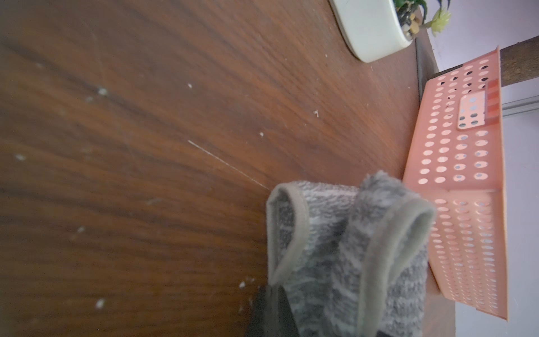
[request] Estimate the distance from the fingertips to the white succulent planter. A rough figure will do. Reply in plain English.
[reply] The gap from the gripper tips to the white succulent planter is around 19 cm.
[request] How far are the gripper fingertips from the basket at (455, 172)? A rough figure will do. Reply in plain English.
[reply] Right now, the basket is 23 cm from the gripper tips.
